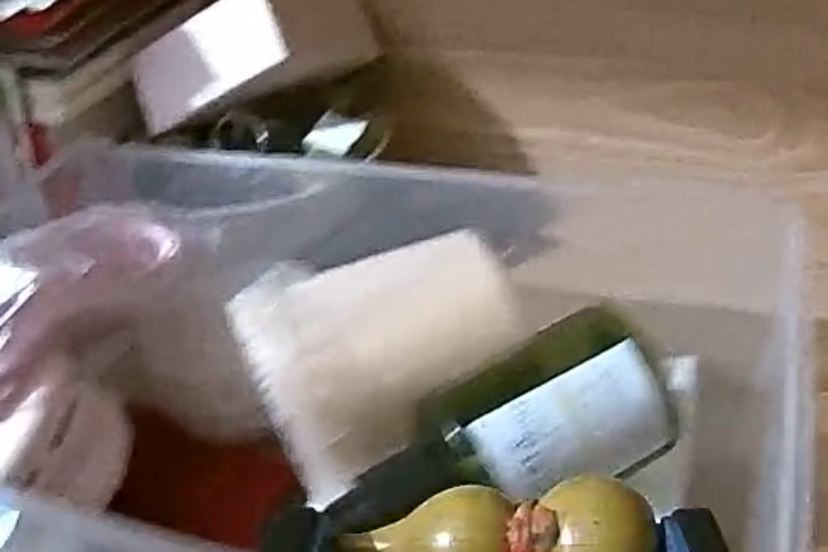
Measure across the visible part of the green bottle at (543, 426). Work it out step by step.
Real size ≈ 5.2 cm
Edges: (457, 477), (656, 360)
Size in the image = √((656 - 457)² + (477 - 360)²) = 231 px
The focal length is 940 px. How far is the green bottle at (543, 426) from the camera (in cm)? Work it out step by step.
Distance = focal length · real size / size in the image = 940 · 5.2 / 231 = 21.2 cm
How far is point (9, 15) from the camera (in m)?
0.290
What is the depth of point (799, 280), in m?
0.233
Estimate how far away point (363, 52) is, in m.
0.369
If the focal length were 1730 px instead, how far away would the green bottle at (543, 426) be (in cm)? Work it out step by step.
Distance = focal length · real size / size in the image = 1730 · 5.2 / 231 = 38.9 cm
